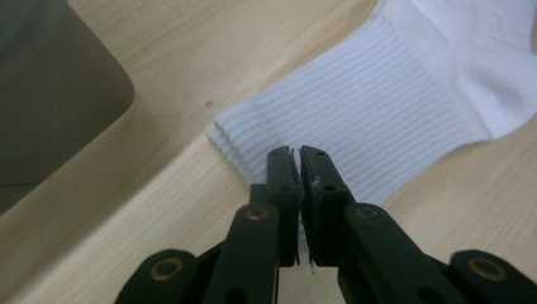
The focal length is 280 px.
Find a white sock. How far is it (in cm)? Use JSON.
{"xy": [380, 108], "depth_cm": 12.7}
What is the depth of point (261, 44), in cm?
13.6
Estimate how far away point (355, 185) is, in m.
0.118
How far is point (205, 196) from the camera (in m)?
0.126
